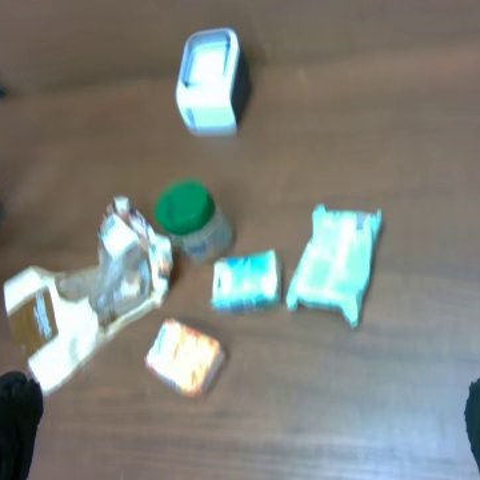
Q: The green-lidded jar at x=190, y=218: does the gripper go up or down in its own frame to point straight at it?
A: Move the gripper down.
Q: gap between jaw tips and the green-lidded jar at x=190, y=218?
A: The gap is 15.0 in.
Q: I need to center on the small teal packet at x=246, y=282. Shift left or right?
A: The small teal packet at x=246, y=282? left.
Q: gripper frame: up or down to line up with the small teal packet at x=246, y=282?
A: It's down.
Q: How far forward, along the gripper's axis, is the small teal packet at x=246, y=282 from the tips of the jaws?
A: Approximately 12.9 in.
